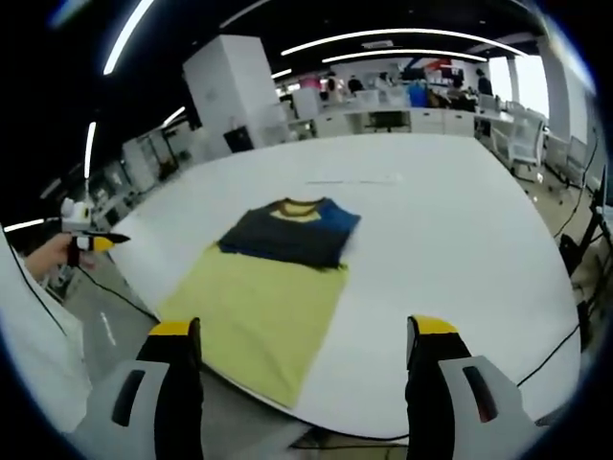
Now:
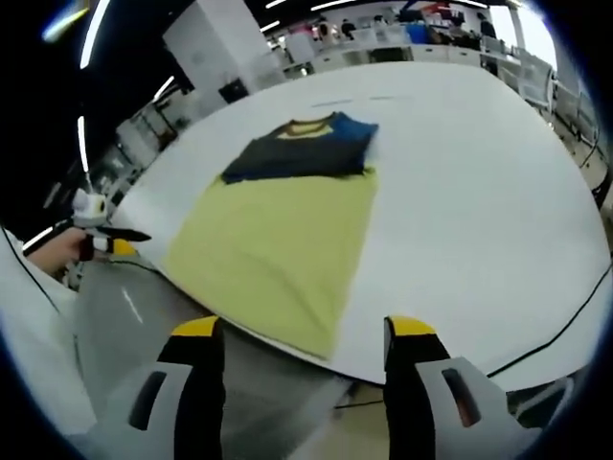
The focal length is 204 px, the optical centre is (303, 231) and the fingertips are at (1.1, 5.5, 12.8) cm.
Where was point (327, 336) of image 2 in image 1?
[292, 392]
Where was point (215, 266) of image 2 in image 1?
[208, 328]
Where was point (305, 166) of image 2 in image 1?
[290, 252]
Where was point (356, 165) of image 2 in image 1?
[333, 260]
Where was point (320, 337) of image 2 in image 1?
[286, 393]
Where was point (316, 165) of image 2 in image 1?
[300, 253]
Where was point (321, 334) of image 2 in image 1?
[287, 391]
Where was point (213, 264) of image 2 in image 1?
[206, 325]
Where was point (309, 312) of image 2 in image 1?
[281, 375]
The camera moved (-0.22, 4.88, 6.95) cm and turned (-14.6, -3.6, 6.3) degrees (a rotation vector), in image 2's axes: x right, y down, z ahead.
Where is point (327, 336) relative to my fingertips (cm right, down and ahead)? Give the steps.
In image 1: (292, 392)
Lens distortion: too large to triangulate
Estimated depth: about 16.6 cm
Right of the camera: about 2.2 cm
Down from the camera: about 9.6 cm
From the fingertips = (right, down, depth) - fingertips = (2.2, 9.6, 16.6) - (1.1, 5.5, 12.8) = (1.1, 4.1, 3.8) cm
Would closing now pinch that exact spot? no
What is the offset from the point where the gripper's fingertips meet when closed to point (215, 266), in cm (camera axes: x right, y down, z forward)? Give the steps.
In image 1: (208, 328)
Lens distortion: too large to triangulate
Estimated depth: about 27.5 cm
Right of the camera: about -12.7 cm
Down from the camera: about 5.2 cm
From the fingertips = (right, down, depth) - fingertips = (-12.7, 5.2, 27.5) - (1.1, 5.5, 12.8) = (-13.8, -0.3, 14.7) cm
Would closing now pinch that exact spot? no
